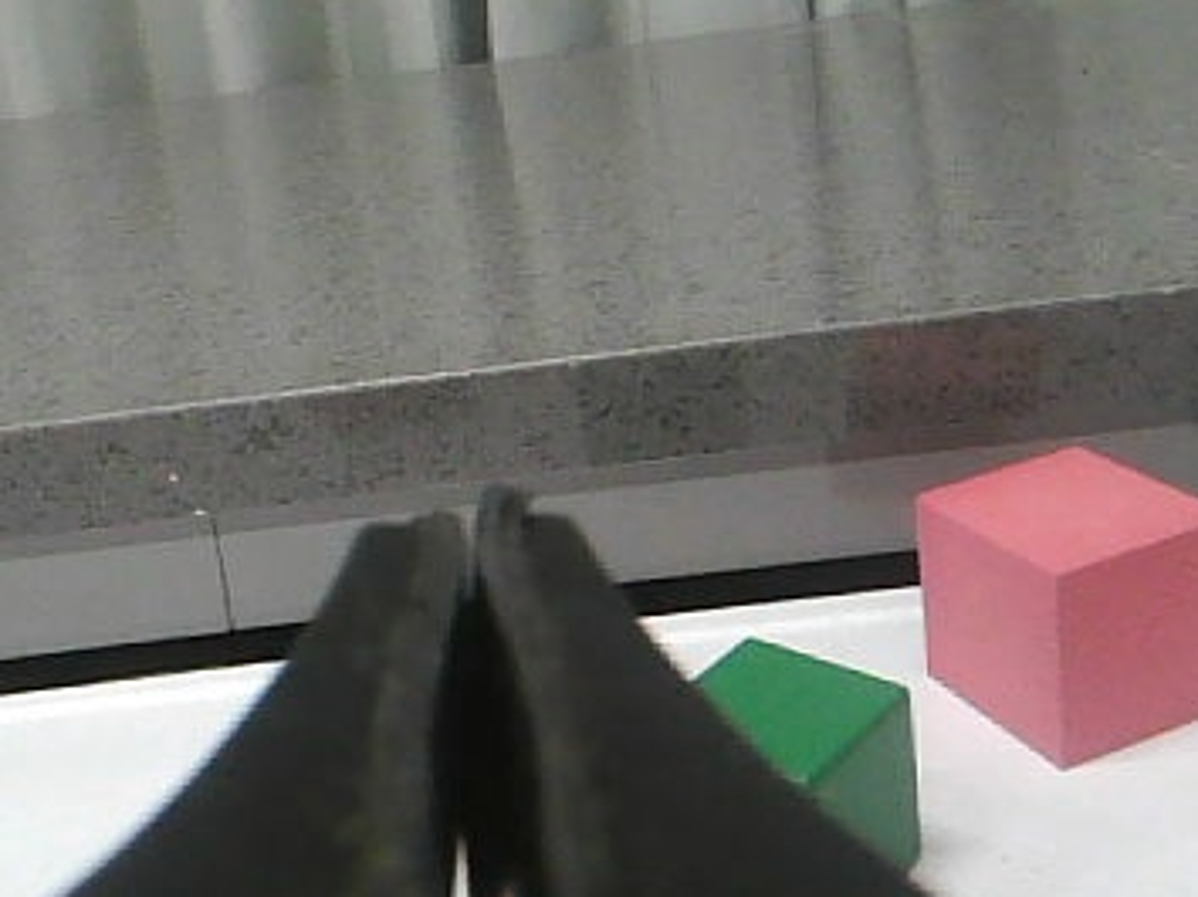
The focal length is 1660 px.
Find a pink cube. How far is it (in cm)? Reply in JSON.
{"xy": [1081, 573], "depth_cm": 44.6}
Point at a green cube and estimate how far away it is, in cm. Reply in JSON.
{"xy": [834, 726], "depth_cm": 40.7}
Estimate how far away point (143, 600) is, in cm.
57.8
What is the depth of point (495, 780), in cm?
10.5
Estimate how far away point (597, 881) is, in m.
0.071
